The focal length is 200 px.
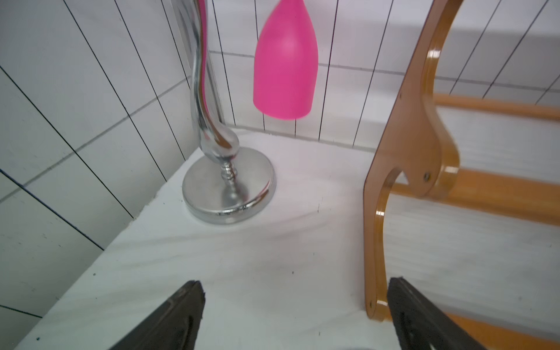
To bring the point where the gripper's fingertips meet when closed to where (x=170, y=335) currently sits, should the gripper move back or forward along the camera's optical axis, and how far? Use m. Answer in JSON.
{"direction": "back", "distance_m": 0.030}

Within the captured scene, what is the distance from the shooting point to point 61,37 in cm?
21.9

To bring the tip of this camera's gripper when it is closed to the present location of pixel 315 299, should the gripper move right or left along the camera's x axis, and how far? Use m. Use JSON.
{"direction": "right", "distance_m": 0.030}

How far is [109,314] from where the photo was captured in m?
0.201

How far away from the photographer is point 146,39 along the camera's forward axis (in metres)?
0.312

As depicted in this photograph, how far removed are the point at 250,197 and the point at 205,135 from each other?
100mm

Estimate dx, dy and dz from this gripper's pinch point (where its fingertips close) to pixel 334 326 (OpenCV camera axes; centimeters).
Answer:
(4.7, 9.3, 10.4)

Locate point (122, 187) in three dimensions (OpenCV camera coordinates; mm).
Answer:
(-262, 18, 310)

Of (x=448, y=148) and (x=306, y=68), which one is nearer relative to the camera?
(x=448, y=148)

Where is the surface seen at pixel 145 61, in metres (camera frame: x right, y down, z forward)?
(-0.231, -0.172, 0.316)

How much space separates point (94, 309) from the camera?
8.04 inches

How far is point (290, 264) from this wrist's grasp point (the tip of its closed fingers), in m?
0.154

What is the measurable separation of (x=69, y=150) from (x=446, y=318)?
0.381 metres

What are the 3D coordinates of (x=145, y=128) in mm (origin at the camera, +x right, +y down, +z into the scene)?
(-244, -76, 336)

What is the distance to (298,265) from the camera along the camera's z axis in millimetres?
239

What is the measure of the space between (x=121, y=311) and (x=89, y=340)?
2.8 centimetres

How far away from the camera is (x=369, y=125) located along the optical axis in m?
0.401

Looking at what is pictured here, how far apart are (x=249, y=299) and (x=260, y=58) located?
0.250 meters

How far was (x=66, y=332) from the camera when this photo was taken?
191 mm

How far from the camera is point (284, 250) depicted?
0.251 meters

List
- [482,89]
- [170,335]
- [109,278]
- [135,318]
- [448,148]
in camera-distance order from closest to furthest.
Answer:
[170,335]
[448,148]
[135,318]
[109,278]
[482,89]

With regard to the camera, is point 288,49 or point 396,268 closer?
point 288,49

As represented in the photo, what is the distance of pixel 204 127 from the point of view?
9.59 inches

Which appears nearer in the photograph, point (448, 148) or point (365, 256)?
point (448, 148)

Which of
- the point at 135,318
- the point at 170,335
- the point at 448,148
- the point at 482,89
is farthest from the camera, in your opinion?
the point at 482,89

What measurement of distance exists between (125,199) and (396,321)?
0.387 metres

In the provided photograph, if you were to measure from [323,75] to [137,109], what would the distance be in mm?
323
